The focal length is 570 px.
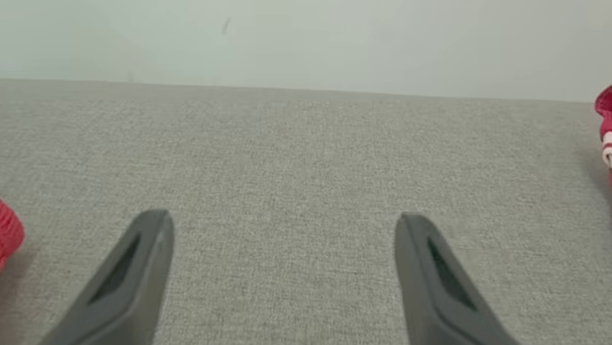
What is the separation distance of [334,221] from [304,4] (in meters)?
0.394

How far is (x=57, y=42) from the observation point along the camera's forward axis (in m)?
0.657

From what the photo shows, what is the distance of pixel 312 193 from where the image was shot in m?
0.306

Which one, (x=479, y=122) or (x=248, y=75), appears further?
(x=248, y=75)

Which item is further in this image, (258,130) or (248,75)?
(248,75)

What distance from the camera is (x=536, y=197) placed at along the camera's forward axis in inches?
12.57

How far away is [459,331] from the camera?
0.081 m

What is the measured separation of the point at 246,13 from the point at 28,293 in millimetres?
457

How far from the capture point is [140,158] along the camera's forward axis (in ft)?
1.086

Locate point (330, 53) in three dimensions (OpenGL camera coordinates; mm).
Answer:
(27, 135, -647)

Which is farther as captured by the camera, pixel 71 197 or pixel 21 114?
pixel 21 114

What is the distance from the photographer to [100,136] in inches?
13.97

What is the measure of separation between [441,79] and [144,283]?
1.991 feet

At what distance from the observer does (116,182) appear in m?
0.306

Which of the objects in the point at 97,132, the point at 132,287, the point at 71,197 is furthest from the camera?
the point at 97,132

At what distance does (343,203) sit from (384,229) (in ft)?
0.091

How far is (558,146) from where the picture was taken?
0.379m

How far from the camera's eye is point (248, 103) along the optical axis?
41.7cm

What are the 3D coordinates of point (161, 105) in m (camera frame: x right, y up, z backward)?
(-0.104, 0.047, -0.406)

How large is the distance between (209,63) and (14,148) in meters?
0.351

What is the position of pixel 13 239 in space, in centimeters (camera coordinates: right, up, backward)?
(-12.0, -2.8, -23.3)

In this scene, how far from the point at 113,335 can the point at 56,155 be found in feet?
0.905

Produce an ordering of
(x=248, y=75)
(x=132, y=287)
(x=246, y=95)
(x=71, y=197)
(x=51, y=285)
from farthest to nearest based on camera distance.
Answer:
(x=248, y=75), (x=246, y=95), (x=71, y=197), (x=51, y=285), (x=132, y=287)
